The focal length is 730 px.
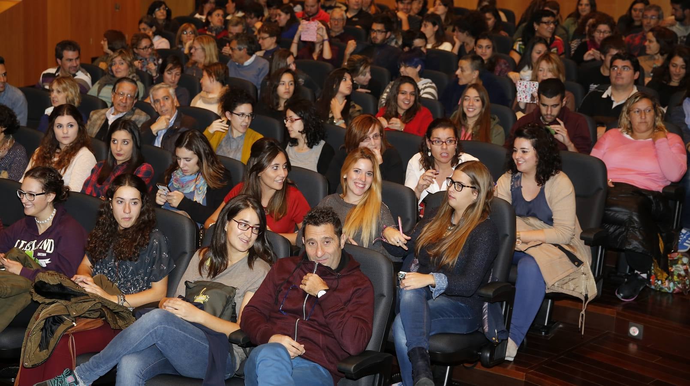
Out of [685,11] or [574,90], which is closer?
[574,90]

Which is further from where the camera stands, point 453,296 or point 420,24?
point 420,24

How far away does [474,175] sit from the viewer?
300 cm

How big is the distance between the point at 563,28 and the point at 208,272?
594 centimetres

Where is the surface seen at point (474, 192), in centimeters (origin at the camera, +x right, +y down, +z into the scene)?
(54, 0, 301)

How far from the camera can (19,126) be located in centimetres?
456

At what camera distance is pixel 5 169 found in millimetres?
4340

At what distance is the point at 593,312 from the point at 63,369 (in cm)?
256

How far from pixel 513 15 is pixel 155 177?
682 centimetres

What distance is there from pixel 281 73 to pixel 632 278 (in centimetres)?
266

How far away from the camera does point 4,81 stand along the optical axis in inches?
216

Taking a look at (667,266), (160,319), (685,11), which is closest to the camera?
(160,319)

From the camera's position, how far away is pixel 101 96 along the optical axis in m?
5.96

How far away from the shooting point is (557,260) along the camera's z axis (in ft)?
10.8

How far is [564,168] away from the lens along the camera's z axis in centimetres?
368

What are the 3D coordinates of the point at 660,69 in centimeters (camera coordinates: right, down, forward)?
(241, -94, 557)

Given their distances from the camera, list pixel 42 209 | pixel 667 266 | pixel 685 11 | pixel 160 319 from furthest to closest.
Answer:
pixel 685 11, pixel 667 266, pixel 42 209, pixel 160 319

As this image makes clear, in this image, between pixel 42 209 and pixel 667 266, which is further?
pixel 667 266

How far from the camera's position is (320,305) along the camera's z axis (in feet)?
8.75

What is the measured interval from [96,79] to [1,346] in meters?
4.06

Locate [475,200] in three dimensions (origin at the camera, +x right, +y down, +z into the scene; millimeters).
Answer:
(540, 31, 3010)

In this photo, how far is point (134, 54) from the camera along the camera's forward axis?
6758 millimetres

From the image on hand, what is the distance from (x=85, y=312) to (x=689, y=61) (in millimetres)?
4635
